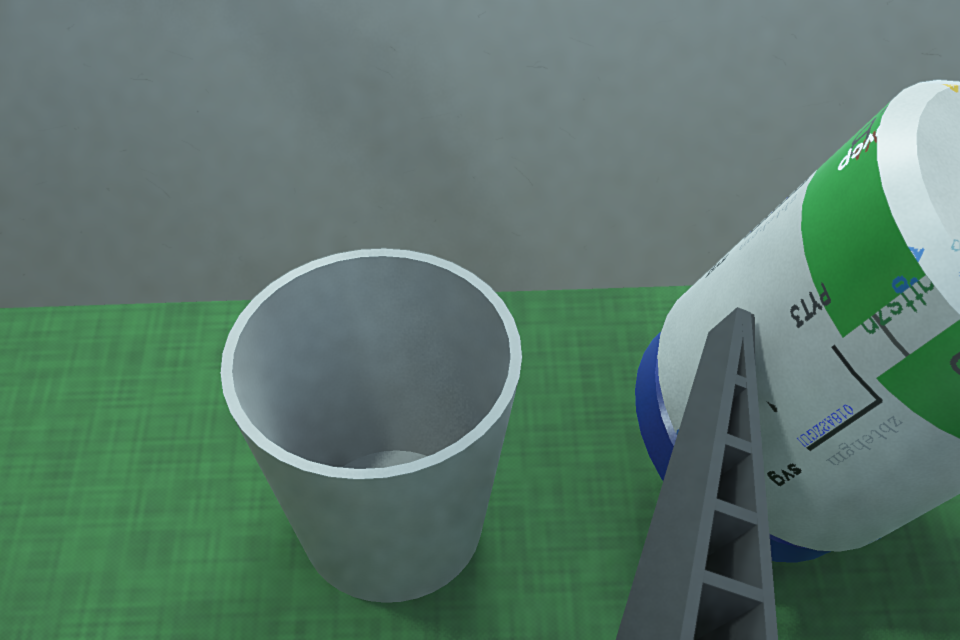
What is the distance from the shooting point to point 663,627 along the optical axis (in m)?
0.26

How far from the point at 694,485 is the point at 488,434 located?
0.07 metres

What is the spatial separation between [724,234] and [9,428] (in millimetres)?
492

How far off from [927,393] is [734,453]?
4.6 centimetres

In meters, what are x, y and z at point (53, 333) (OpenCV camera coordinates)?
(-0.152, 0.005, 0.466)

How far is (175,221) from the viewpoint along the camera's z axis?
0.79 m

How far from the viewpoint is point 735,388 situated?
306 millimetres

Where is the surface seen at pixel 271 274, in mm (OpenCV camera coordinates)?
(-131, -29, 826)

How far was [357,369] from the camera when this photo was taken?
1.313ft

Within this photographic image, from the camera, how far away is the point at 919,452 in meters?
0.31

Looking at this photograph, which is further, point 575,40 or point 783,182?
point 783,182

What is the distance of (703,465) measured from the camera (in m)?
0.29

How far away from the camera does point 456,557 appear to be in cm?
38.5

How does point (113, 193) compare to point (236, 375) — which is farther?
point (113, 193)

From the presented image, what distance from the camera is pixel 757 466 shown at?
291mm

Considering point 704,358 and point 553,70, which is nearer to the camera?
point 704,358

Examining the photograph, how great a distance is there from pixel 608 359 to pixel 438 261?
0.10 m

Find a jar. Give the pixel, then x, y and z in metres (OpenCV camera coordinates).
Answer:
(842, 335), at (0.084, 0.004, 0.303)
